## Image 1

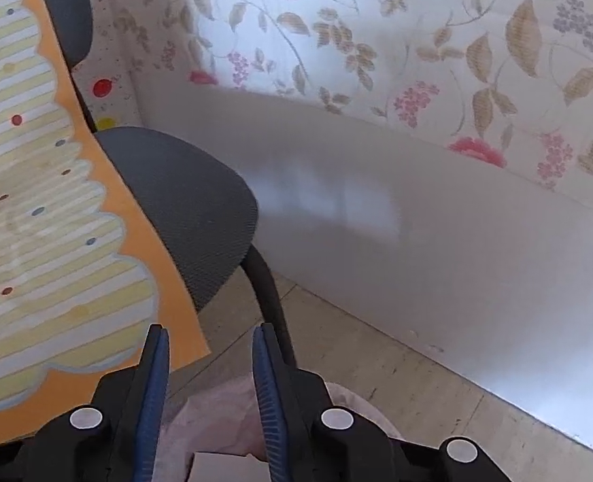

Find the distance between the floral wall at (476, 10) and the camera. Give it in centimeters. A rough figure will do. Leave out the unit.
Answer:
38
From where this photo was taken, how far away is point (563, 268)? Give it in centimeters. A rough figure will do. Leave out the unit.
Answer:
48
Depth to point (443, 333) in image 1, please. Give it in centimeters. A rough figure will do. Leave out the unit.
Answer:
69
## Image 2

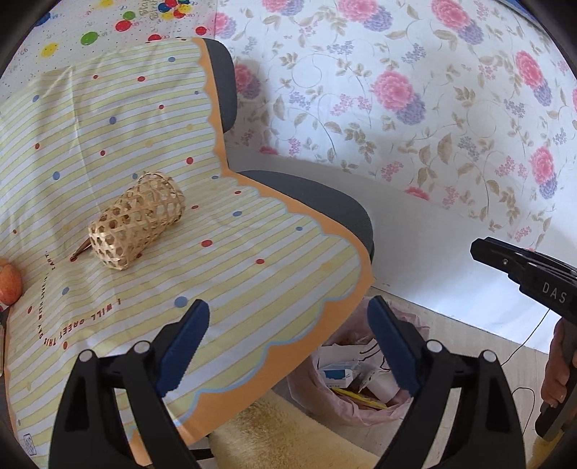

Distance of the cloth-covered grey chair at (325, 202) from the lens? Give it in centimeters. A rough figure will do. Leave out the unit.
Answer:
35
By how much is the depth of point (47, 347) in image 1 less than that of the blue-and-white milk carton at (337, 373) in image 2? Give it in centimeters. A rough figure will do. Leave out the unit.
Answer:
14
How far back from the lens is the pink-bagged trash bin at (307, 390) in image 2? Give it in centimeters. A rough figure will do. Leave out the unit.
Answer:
33
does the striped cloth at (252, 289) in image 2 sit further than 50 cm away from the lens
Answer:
no
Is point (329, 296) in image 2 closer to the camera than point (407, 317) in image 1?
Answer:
yes
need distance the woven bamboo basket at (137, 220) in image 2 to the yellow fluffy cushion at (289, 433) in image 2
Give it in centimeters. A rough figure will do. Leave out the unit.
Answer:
31
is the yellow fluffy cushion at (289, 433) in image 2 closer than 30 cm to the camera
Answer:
yes
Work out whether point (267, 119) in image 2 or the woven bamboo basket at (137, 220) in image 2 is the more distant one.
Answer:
point (267, 119) in image 2
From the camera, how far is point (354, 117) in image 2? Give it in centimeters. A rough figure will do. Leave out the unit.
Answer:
52
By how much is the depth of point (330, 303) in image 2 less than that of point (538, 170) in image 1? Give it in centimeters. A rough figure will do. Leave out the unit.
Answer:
21
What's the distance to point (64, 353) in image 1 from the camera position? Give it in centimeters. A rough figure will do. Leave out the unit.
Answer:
23
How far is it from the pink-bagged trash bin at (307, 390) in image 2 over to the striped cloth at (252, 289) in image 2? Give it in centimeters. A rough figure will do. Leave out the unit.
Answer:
25
